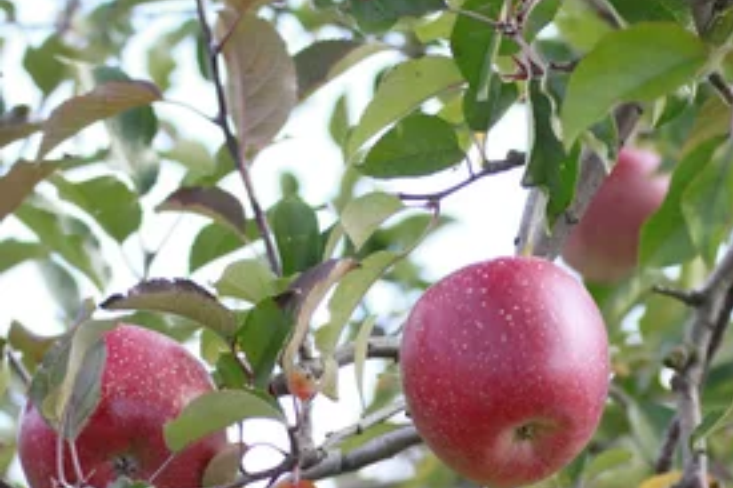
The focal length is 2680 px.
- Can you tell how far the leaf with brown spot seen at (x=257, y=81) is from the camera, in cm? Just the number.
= 107
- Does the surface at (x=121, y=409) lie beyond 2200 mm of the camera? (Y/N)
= N
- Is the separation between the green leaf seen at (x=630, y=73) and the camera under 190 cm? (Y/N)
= Y
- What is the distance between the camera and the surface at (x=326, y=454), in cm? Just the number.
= 100
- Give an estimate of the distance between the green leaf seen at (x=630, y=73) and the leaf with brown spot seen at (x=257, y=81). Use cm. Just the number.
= 27
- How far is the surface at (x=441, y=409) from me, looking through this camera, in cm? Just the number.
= 97
